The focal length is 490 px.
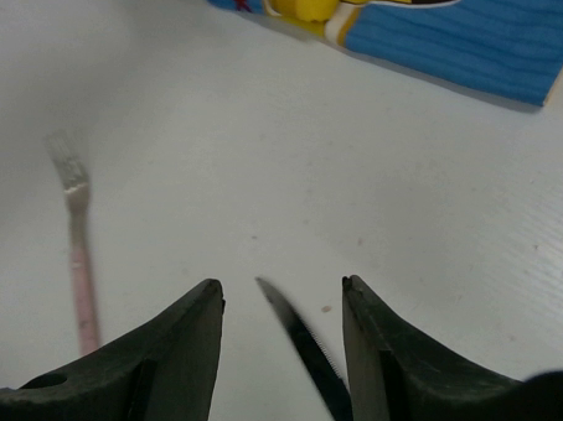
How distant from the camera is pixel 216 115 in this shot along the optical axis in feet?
1.223

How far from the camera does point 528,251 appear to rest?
26.8cm

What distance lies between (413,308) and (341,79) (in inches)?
6.45

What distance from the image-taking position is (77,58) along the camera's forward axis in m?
0.445

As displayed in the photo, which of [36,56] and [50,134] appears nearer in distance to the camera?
[50,134]

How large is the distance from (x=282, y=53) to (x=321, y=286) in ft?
0.578

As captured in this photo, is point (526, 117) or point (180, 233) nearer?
point (526, 117)

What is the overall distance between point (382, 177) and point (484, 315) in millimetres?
103

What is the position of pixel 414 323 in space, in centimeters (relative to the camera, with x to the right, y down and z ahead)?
(7.8, 6.6, 28.0)

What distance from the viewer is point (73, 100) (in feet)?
1.417

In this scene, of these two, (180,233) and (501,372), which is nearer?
(501,372)

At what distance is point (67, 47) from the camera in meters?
0.454

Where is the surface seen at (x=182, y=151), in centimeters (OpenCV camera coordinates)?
(-7.4, -4.4, 37.5)

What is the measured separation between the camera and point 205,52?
15.51 inches

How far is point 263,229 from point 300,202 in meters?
0.031

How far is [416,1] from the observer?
32.5 cm

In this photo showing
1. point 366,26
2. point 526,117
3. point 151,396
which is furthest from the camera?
point 366,26

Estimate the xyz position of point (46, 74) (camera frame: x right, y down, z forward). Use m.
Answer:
(-0.213, -0.123, 0.454)

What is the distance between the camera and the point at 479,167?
291 millimetres

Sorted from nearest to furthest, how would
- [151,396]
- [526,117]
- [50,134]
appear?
[151,396], [526,117], [50,134]

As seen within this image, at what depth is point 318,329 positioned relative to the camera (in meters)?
0.299

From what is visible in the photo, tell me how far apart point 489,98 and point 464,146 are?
1.37 inches

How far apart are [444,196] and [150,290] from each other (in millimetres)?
210
